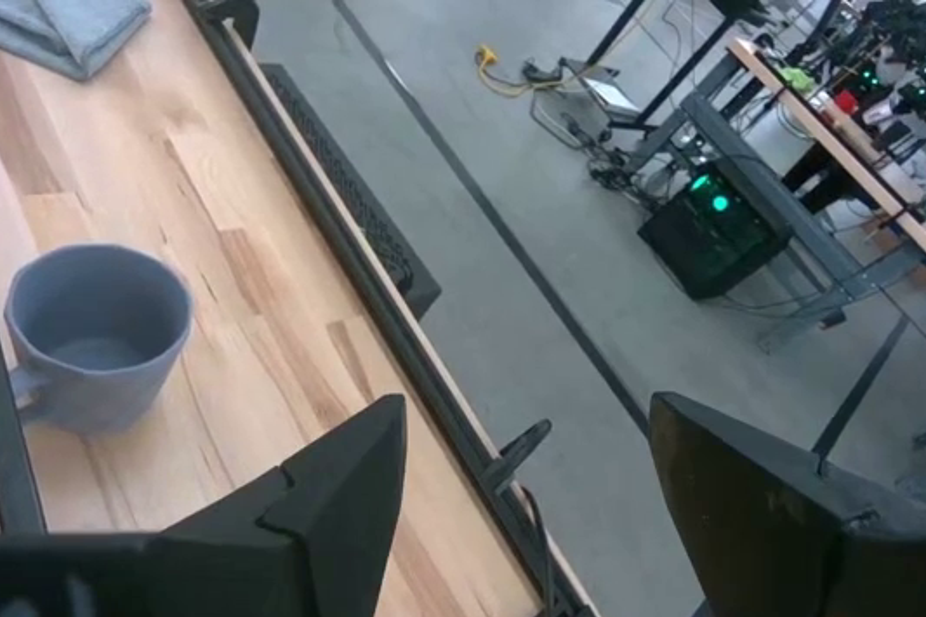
Operator: Should the end effector go left or right so it's aligned with the slate blue mug?
Robot: Left.
Operator: By how much should the gripper move forward to bring its tips level with the slate blue mug?
Robot: 235 millimeters.
